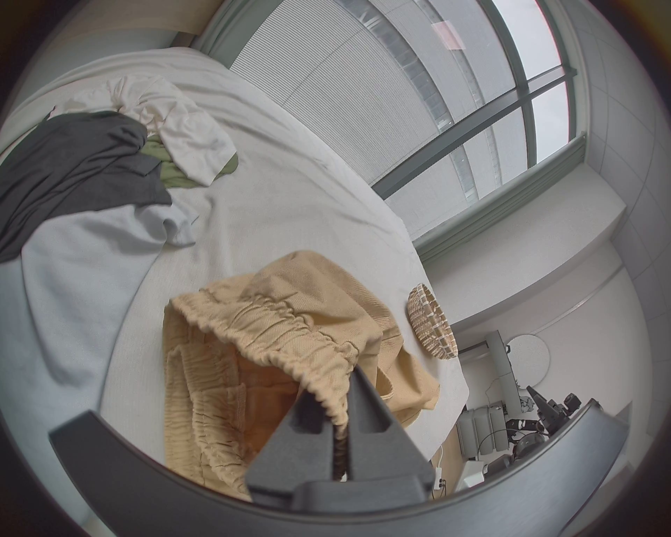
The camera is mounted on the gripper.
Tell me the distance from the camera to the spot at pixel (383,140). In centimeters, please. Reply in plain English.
The spot at pixel (383,140) has a depth from the camera of 111.4 cm.

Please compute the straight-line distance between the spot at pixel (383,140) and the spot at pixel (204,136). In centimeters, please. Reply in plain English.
From the spot at pixel (383,140) to the spot at pixel (204,136) it is 126.8 cm.

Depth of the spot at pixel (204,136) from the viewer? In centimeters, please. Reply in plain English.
Measured from the camera, the spot at pixel (204,136) is 22.1 cm away.

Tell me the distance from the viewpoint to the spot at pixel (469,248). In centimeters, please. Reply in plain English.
The distance from the camera to the spot at pixel (469,248) is 173.9 cm.

